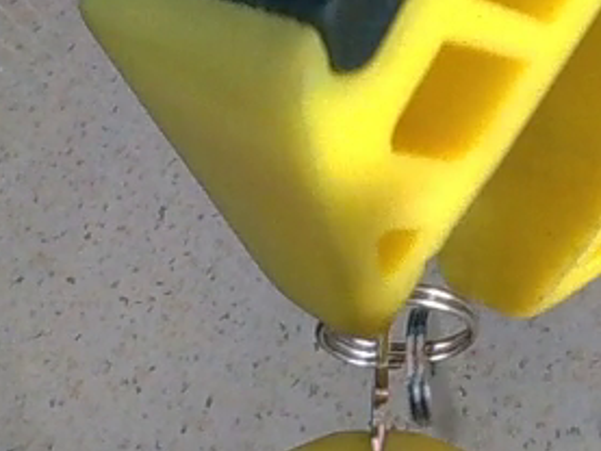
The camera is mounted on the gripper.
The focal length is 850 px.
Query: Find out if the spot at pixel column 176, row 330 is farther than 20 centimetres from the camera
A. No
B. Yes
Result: B.
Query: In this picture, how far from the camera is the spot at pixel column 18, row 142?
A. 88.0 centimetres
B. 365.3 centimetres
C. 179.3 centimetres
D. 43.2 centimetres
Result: D.
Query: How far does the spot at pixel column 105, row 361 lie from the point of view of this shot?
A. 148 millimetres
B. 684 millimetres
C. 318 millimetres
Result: C.
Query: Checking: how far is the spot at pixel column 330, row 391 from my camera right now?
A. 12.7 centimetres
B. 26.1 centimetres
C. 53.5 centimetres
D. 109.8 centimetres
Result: B.
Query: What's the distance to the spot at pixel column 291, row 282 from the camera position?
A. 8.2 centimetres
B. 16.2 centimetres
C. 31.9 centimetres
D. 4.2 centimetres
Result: A.
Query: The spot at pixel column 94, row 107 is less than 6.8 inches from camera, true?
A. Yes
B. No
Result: B.
